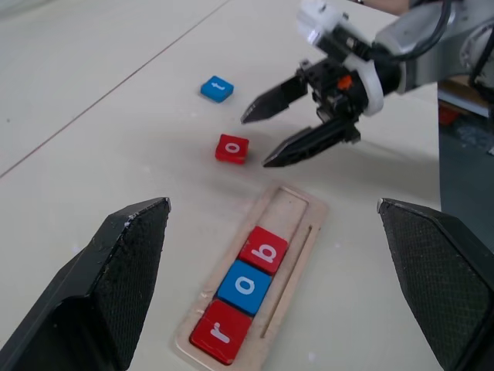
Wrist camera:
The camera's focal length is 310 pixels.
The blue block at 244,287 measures 0.031 meters across.
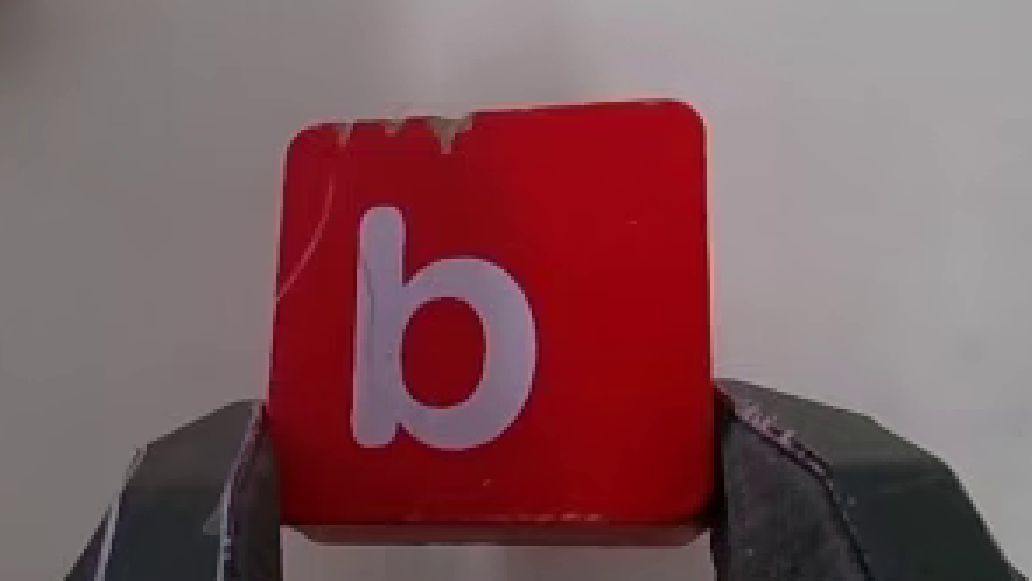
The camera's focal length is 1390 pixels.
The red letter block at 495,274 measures 0.032 meters across.
